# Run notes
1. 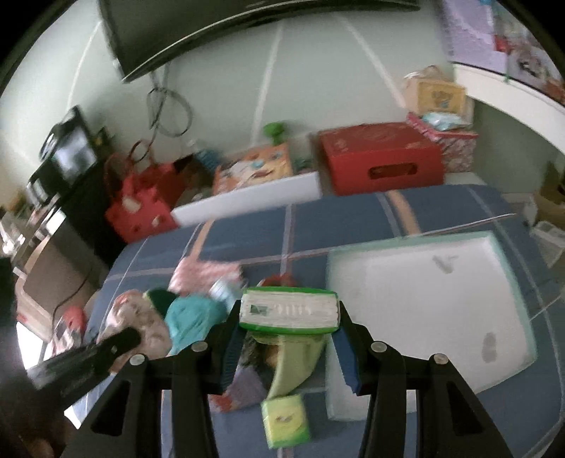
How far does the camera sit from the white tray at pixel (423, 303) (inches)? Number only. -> 9.6
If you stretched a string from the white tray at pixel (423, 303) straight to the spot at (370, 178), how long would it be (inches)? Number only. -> 14.2
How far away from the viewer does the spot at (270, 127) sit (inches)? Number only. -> 24.3
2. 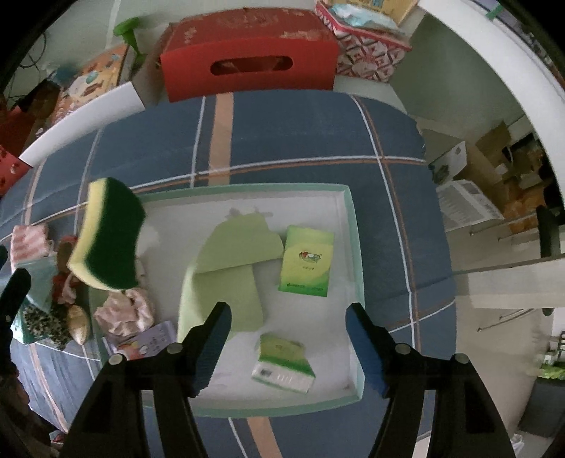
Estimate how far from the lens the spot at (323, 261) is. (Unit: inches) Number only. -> 7.9
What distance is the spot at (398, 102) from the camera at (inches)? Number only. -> 15.4
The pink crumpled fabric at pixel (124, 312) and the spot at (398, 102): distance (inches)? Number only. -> 25.7
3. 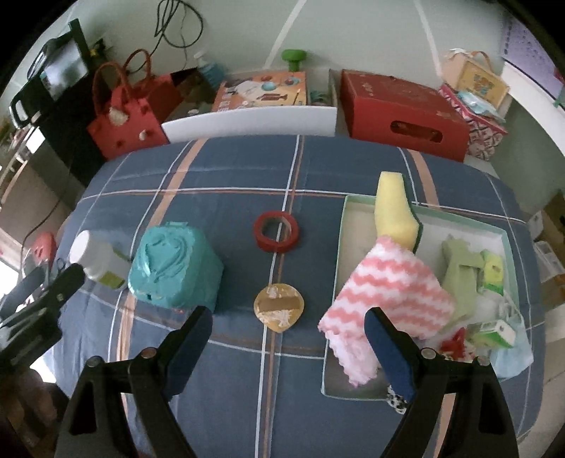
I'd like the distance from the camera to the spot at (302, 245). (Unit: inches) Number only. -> 10.6
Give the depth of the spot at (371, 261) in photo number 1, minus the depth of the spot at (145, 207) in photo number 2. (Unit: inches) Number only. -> 4.1
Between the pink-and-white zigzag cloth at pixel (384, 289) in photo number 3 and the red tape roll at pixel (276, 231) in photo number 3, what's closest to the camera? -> pink-and-white zigzag cloth
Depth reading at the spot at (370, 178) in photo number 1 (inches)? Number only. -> 19.8
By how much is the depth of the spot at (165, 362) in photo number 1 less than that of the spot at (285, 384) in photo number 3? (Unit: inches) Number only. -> 5.1
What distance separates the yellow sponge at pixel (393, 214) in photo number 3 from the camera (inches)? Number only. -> 7.1
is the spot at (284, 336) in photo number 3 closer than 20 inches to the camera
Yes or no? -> Yes
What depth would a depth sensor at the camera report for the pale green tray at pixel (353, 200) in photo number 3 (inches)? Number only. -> 10.4
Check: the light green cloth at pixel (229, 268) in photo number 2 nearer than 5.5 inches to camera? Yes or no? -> No
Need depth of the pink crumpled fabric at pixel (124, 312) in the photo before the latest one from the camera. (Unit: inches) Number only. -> 6.6
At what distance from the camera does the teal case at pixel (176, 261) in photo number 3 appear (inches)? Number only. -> 7.0
